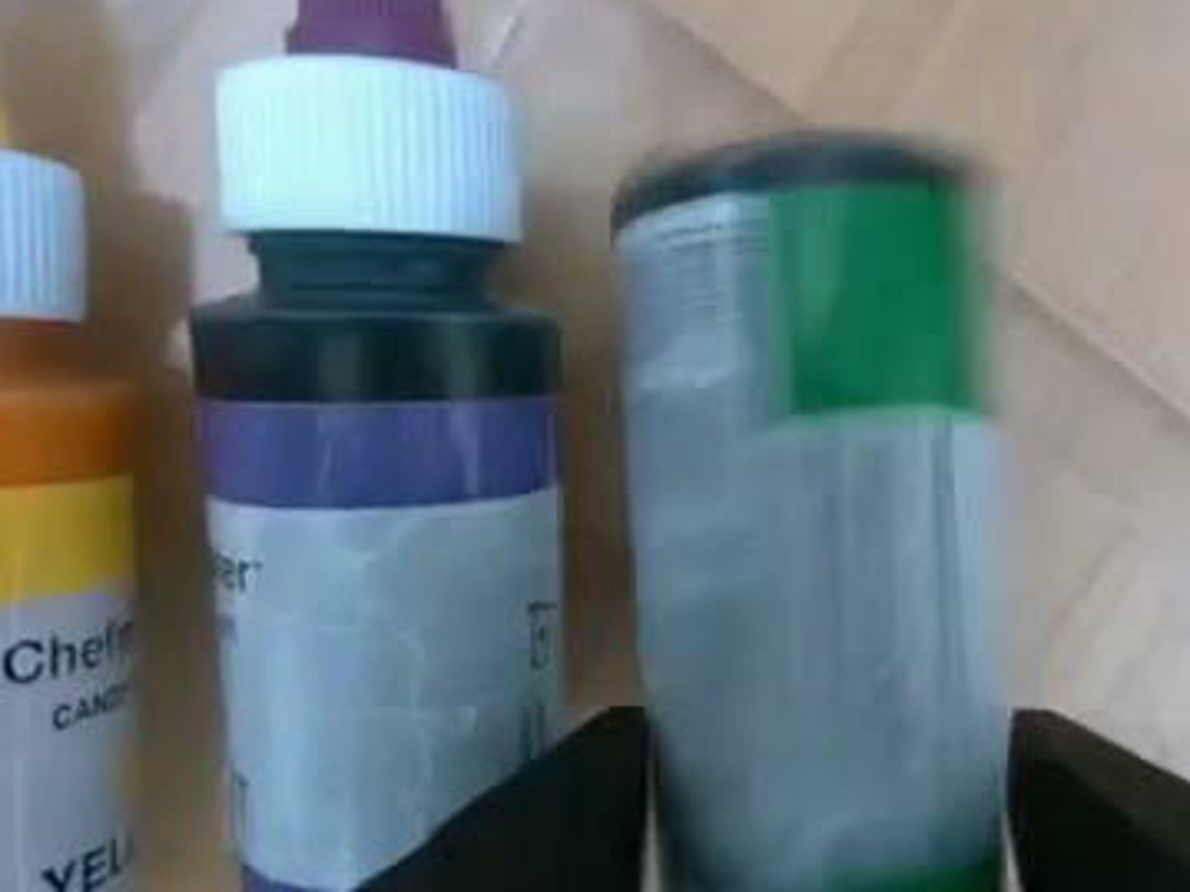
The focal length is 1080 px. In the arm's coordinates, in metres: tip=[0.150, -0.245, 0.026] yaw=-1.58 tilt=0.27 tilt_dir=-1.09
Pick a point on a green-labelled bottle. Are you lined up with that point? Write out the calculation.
Green-labelled bottle: pixel (797, 562)
Going straight down, the gripper lands at: (825, 758)
Offset right in the picture: about -0.009 m
Offset up in the picture: about 0.024 m
Picture right, in the arm's axes = (cos(yaw), sin(yaw)) = (cos(-1.58), sin(-1.58)) = (-0.009, -1.000)
Picture up, in the arm's axes = (-sin(yaw), cos(yaw)) = (1.000, -0.009)
Move = offset right * picture right + offset up * picture up = -0.009 * (-0.009, -1.000) + 0.024 * (1.000, -0.009) = (0.024, 0.009) m
Goal = tip + move = (0.150, -0.245) + (0.024, 0.009) = (0.174, -0.236) m
Distance to move = sqrt(0.024^2 + 0.009^2) = 0.026 m
Lined up (within 0.02 m)? 0.026 >= 0.02, so no
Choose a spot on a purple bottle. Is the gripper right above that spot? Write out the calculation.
Purple bottle: pixel (372, 532)
Going straight down, the gripper lands at: (825, 758)
Offset right in the picture: about -0.042 m
Offset up in the picture: about 0.026 m
Picture right, in the arm's axes = (cos(yaw), sin(yaw)) = (cos(-1.58), sin(-1.58)) = (-0.009, -1.000)
Picture up, in the arm's axes = (-sin(yaw), cos(yaw)) = (1.000, -0.009)
Move = offset right * picture right + offset up * picture up = -0.042 * (-0.009, -1.000) + 0.026 * (1.000, -0.009) = (0.026, 0.042) m
Goal = tip + move = (0.150, -0.245) + (0.026, 0.042) = (0.176, -0.203) m
Distance to move = sqrt(0.026^2 + 0.042^2) = 0.049 m
Lined up (within 0.02 m)? 0.049 >= 0.02, so no
